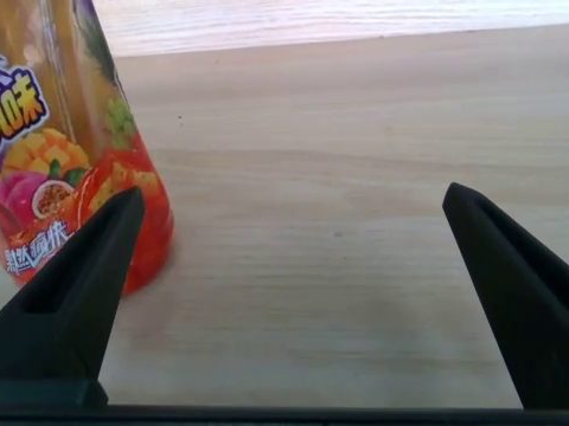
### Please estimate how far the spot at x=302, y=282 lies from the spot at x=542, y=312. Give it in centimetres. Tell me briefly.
Measured point to point, the spot at x=302, y=282 and the spot at x=542, y=312 are 7.6 centimetres apart.

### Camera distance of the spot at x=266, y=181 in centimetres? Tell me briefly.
The camera sees the spot at x=266, y=181 at a depth of 18.8 centimetres.

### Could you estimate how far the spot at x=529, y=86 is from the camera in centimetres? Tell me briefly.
Looking through the camera, the spot at x=529, y=86 is about 24.3 centimetres away.

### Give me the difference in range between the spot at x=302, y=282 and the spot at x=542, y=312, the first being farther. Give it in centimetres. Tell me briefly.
With the spot at x=542, y=312 set to zero depth, the spot at x=302, y=282 sits at 6.2 centimetres.

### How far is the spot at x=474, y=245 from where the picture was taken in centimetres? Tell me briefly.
The range from the camera to the spot at x=474, y=245 is 10.4 centimetres.

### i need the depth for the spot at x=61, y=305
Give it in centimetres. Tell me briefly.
Seen from the camera, the spot at x=61, y=305 lies at a depth of 7.4 centimetres.

